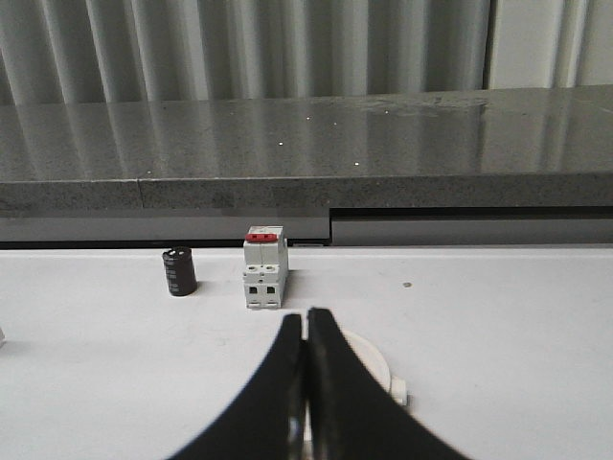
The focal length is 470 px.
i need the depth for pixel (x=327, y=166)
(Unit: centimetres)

58.8 cm

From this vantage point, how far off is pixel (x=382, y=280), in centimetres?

51.5 cm

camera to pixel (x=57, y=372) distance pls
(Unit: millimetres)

407 mm

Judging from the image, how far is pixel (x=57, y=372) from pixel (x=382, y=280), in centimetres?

32.2 cm

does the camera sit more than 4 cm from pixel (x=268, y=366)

yes

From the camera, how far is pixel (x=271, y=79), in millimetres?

1084 mm

